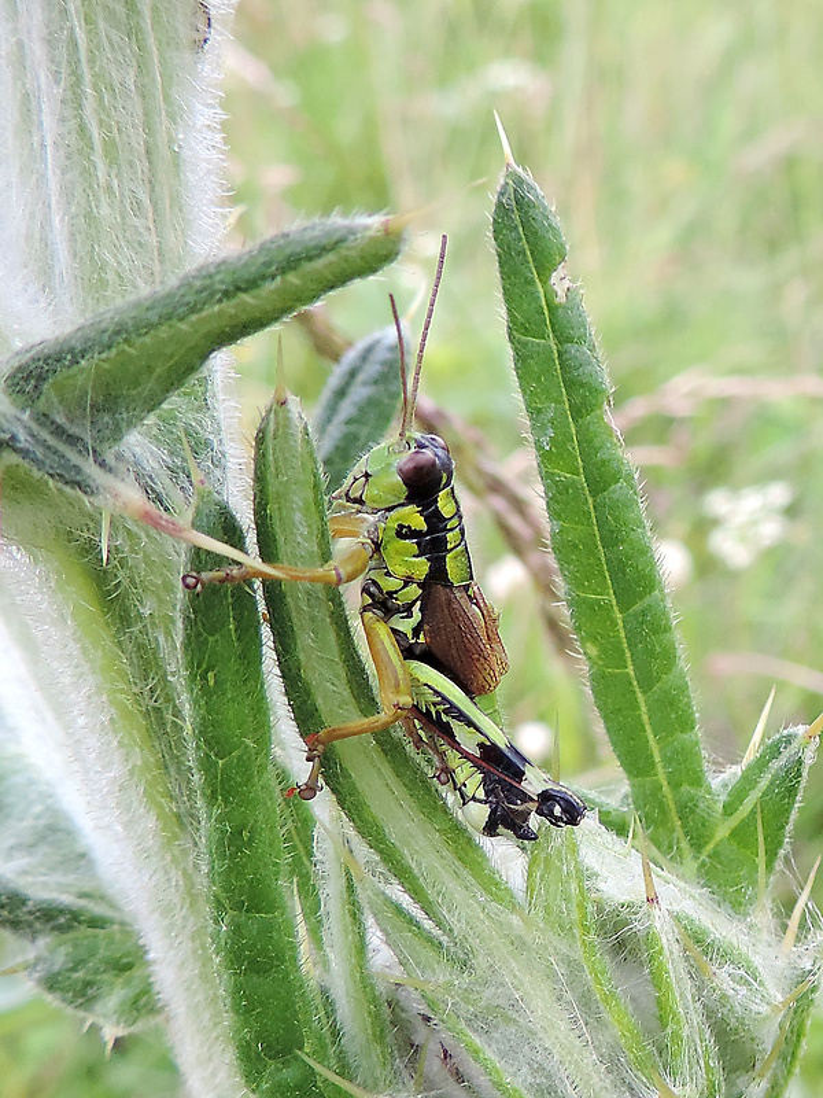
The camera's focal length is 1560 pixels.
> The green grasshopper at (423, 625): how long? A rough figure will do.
Estimated 3 cm.
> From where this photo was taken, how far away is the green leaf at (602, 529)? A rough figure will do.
The camera is 8 cm from the green leaf at (602, 529).
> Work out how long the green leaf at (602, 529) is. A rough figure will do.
My estimate is 4 cm.
